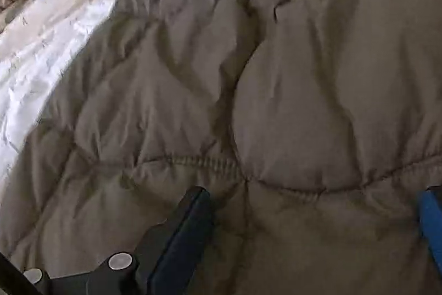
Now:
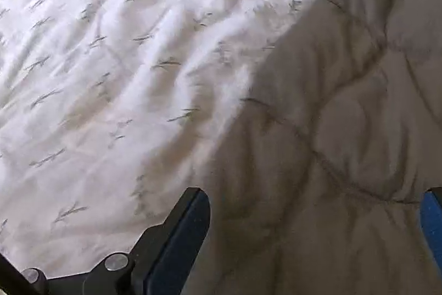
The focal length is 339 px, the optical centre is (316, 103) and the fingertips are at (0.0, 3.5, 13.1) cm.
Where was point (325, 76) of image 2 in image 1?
[90, 74]
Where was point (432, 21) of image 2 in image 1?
out of view
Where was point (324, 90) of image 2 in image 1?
[88, 86]
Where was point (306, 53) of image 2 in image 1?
[76, 63]
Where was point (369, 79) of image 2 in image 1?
[129, 59]
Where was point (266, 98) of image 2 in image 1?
[49, 117]
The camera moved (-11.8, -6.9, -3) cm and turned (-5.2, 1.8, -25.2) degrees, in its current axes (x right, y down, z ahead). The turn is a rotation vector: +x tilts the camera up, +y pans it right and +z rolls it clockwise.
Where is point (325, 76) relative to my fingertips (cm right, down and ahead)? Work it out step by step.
Match in image 1: (90, 74)
Lens distortion: too large to triangulate
Depth by eye ≈ 18.7 cm
Right of the camera = (x - centre x) * depth / focal length = (325 - 316) * 18.7 / 339 = 0.5 cm
Down from the camera = (y - centre y) * depth / focal length = (76 - 103) * 18.7 / 339 = -1.5 cm
From the fingertips = (right, down, depth) - fingertips = (0.5, -1.5, 18.7) - (0.0, 3.5, 13.1) = (0.5, -5.0, 5.6) cm
Between the fingers? no
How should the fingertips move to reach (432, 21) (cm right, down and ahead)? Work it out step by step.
Match in image 1: out of view, so can't triangulate
Depth by eye ≈ 20.7 cm
Right of the camera ≈ 7.6 cm
Down from the camera ≈ -5.3 cm
From the fingertips = (right, down, depth) - fingertips = (7.6, -5.3, 20.7) - (0.0, 3.5, 13.1) = (7.6, -8.8, 7.6) cm
Between the fingers? no
